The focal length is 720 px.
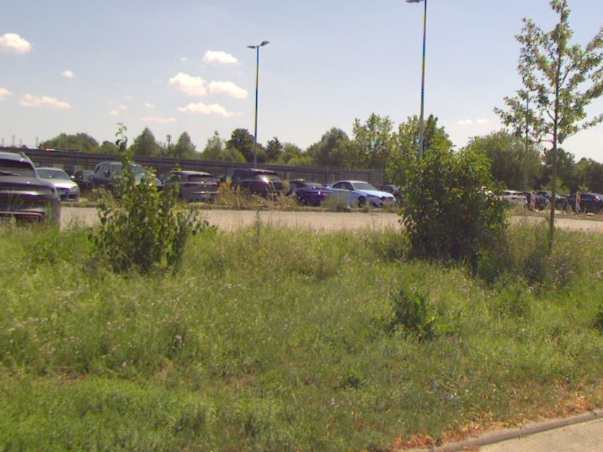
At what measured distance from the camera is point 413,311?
6.71m

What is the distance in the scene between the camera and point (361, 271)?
887 centimetres

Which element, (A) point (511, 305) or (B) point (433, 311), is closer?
(B) point (433, 311)

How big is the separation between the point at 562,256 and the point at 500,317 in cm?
336

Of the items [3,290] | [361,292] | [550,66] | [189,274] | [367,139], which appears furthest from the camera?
[367,139]

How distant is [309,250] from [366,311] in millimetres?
2505

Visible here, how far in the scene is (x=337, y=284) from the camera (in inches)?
331

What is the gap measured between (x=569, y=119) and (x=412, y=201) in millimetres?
2582

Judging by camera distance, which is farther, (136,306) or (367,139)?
(367,139)

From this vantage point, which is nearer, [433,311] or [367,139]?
[433,311]

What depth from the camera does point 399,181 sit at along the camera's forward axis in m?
10.8

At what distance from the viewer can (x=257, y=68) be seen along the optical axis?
48416 millimetres

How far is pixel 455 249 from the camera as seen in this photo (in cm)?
1055

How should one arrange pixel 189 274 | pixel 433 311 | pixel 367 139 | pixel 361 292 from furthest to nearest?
pixel 367 139 > pixel 189 274 > pixel 361 292 > pixel 433 311

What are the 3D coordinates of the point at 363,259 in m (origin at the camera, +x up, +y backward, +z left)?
(-0.43, -9.83, -0.85)

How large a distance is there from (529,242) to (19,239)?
701 centimetres

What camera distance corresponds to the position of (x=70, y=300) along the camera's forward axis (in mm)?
6398

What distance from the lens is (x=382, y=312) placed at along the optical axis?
692cm

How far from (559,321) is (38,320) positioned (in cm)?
495

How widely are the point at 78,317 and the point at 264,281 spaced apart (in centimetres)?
268

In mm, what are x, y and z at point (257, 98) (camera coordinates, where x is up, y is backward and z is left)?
(8320, -48531, 2936)

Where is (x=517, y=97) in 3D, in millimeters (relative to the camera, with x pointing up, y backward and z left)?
(1839, -10606, -3216)

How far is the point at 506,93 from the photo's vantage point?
36.0 feet
